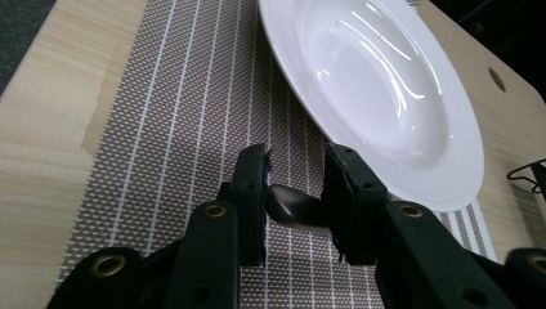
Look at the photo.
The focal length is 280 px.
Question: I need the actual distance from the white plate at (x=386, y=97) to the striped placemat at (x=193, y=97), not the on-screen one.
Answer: Approximately 16.3 cm.

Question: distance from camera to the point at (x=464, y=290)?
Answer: Approximately 4.9 cm.

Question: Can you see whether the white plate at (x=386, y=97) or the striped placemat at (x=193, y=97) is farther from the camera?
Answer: The white plate.

